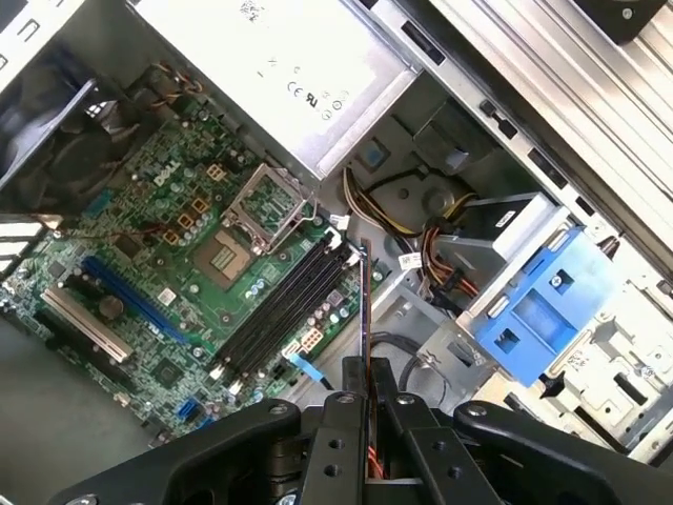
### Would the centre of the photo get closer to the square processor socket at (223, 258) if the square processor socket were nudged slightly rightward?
yes

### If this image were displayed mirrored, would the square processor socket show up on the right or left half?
right

